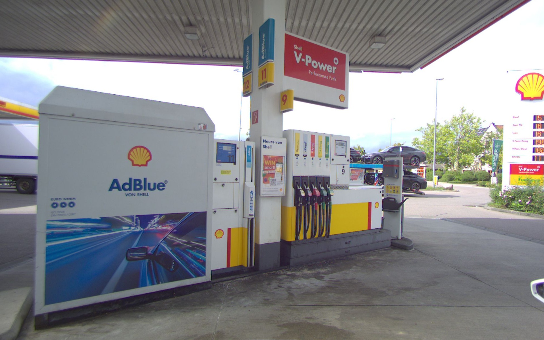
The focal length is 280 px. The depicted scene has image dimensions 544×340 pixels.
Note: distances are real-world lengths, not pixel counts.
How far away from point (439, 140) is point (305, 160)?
64.7m

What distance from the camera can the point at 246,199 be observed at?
395 centimetres

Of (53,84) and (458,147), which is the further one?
(458,147)

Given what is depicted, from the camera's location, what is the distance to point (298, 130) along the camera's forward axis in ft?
14.7

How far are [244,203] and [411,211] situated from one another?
9.84 meters

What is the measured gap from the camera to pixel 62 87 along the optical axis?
2.80 metres

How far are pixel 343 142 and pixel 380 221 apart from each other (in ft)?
7.77

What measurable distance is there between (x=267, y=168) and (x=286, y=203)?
0.63 m

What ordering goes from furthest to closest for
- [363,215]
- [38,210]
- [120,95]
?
[363,215], [120,95], [38,210]

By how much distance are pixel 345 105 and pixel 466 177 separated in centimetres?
5562

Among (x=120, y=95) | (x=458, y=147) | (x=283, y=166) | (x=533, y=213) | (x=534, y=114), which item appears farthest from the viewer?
(x=458, y=147)

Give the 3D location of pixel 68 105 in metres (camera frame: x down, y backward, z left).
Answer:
(-0.63, -2.76, 2.03)

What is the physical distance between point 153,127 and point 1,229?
689 cm

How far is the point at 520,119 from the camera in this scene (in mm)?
14736

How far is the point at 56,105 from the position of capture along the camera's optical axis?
2.72m

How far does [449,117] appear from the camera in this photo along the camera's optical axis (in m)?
59.9

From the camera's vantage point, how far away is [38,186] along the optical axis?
2661 millimetres

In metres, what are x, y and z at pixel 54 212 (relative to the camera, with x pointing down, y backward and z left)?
(0.38, -2.70, 2.13)

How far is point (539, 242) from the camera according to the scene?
681 cm

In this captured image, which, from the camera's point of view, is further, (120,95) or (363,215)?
(363,215)

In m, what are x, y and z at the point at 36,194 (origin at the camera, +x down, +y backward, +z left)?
(0.20, -2.65, 2.26)

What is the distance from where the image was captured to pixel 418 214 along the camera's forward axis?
11045mm

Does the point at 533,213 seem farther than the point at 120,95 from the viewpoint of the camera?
Yes
